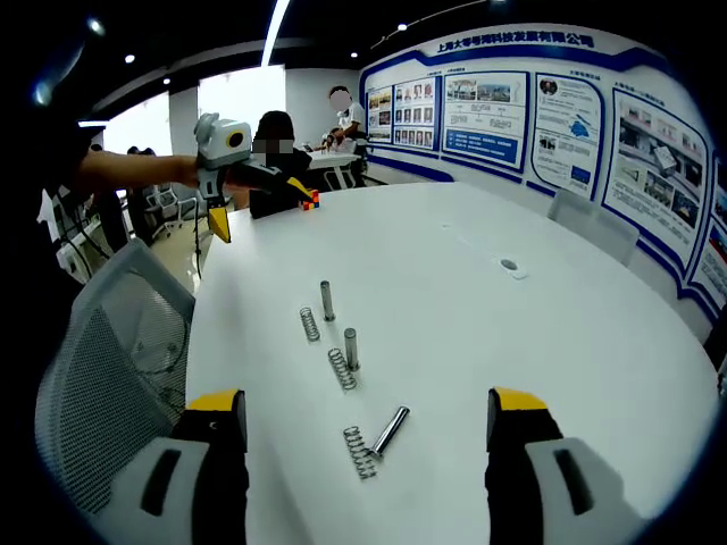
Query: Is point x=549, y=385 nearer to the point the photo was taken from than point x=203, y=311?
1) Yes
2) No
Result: 1)
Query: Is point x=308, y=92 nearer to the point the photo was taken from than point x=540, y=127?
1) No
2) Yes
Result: 1)
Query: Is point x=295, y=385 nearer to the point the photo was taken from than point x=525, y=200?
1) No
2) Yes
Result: 2)
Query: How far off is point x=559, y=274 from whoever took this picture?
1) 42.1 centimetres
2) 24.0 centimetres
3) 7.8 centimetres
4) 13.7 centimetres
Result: 1)
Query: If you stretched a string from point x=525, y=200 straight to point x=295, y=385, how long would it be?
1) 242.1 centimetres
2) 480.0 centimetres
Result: 1)
